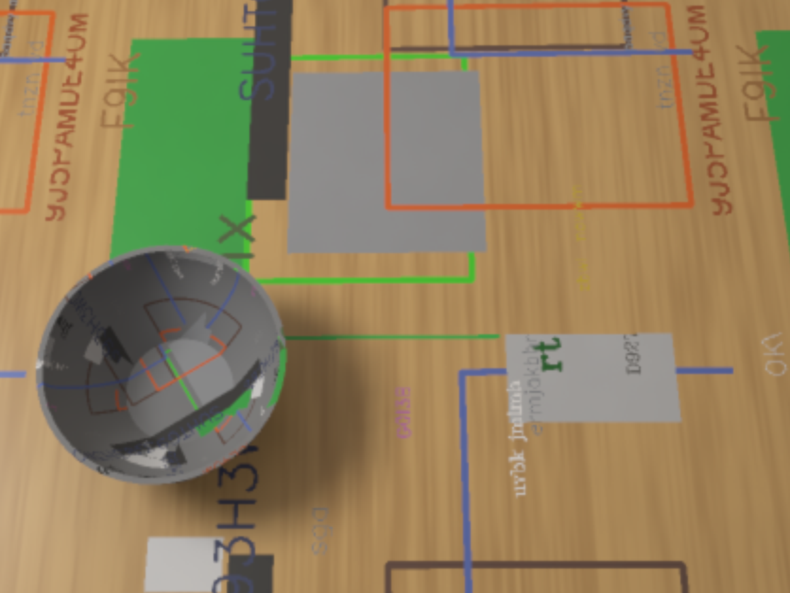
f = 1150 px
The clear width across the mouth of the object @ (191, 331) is 81 mm.
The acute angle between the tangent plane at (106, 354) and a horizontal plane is 54 degrees.
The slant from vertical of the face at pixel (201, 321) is 38 degrees.
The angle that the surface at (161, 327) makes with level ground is 51 degrees.
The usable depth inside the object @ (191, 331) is 36 mm.
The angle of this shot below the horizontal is 69 degrees.
